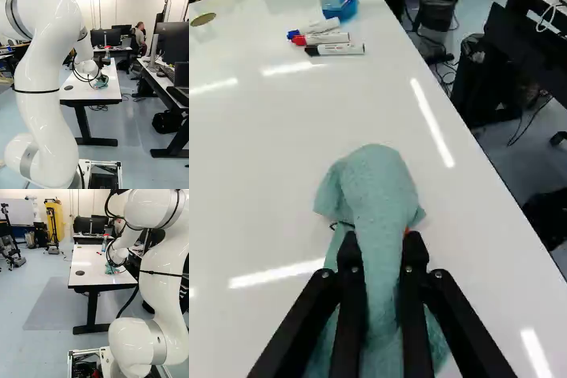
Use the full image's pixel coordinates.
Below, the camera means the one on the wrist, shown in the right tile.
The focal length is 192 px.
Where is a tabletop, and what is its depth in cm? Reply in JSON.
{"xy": [237, 178], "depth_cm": 25.3}
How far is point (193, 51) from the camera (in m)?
0.424
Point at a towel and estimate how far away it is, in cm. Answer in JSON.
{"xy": [374, 187], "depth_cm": 14.8}
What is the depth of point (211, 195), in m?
0.242
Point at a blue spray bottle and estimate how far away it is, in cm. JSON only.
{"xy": [339, 4], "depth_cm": 41.0}
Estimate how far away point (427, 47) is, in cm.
159.6
